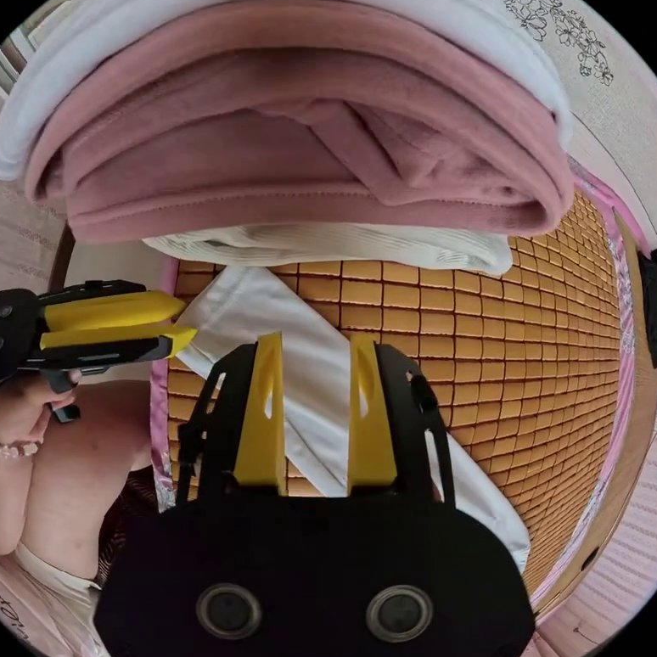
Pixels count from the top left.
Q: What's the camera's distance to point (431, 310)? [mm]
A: 253 millimetres.
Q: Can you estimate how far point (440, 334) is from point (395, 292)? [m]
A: 0.071 metres.
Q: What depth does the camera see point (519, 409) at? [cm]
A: 26.4 centimetres.
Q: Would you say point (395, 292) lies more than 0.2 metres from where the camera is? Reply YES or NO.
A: YES.
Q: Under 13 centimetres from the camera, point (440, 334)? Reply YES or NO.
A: NO.
